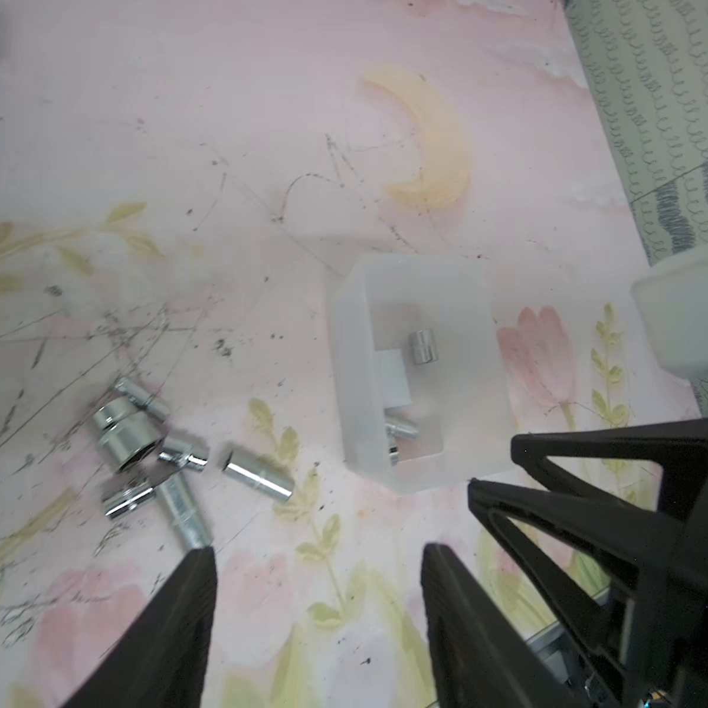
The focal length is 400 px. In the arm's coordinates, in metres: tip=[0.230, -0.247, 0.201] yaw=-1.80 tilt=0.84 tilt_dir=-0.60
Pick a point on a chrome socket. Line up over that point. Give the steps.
Chrome socket: pixel (245, 468)
Spot straight below the gripper: (211, 508)
Offset right in the picture ≈ 0.017 m
Offset up in the picture ≈ 0.024 m
Picture right, in the arm's axes = (cos(yaw), sin(yaw)) = (cos(-1.80), sin(-1.80)) = (-0.227, -0.974)
Picture up, in the arm's axes = (-sin(yaw), cos(yaw)) = (0.974, -0.227)
Move = offset right * picture right + offset up * picture up = 0.017 * (-0.227, -0.974) + 0.024 * (0.974, -0.227) = (0.020, -0.022) m
Target = tip + move = (0.230, -0.247) + (0.020, -0.022) = (0.250, -0.269) m
Distance to move = sqrt(0.020^2 + (-0.022)^2) = 0.030 m
Lined up to begin with (within 0.02 m)? 0.030 >= 0.02, so no
